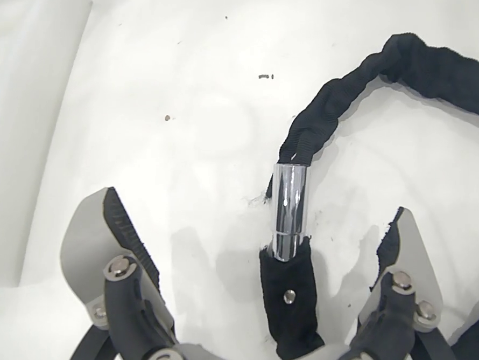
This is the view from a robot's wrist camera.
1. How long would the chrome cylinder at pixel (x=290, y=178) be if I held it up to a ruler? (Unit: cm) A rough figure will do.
5cm.
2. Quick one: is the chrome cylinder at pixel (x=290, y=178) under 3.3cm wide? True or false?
True.
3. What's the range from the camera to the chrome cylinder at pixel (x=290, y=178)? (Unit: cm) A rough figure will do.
12cm.
